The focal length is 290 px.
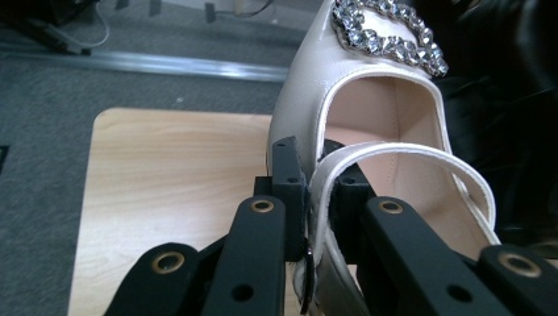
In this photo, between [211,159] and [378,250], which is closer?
[378,250]

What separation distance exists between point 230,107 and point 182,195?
905 mm

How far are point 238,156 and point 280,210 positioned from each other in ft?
1.099

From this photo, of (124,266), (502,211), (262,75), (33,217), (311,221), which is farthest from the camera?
(262,75)

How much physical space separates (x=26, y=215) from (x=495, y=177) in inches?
44.42

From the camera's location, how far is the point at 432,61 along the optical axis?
16.2 cm

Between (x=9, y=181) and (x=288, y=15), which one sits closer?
(x=9, y=181)

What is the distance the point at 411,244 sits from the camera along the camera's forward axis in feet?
0.199

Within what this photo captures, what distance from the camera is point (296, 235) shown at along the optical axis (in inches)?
3.27

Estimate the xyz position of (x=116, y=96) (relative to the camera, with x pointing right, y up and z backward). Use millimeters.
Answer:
(-618, 233, -1078)

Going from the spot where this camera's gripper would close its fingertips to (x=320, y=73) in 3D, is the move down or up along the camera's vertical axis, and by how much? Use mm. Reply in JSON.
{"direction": "up", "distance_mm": 42}

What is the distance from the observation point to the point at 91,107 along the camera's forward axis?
1032mm

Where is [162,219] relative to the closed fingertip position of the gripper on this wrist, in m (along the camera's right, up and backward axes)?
(-0.148, -0.070, -0.225)

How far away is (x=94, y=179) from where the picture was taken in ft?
1.088

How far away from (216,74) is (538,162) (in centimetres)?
117.2

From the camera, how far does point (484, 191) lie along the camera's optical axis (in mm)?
109

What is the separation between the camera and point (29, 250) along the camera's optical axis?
31.41 inches

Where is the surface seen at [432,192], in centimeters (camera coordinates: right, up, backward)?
(8.0, -1.8, -14.9)

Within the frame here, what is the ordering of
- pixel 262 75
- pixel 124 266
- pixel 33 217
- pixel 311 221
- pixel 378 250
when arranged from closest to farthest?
pixel 378 250, pixel 311 221, pixel 124 266, pixel 33 217, pixel 262 75

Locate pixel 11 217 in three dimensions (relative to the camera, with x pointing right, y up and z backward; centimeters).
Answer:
(-77.4, -17.2, -81.9)

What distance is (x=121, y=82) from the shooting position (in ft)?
3.648

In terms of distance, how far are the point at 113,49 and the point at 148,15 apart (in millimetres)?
258

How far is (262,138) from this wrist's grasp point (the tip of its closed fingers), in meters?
0.319

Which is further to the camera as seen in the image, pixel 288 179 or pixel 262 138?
pixel 262 138

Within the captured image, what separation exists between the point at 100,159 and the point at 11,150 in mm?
836

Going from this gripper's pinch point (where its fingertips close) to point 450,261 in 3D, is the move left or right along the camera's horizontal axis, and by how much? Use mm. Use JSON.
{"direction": "right", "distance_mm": 24}

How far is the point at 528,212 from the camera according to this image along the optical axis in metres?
0.333
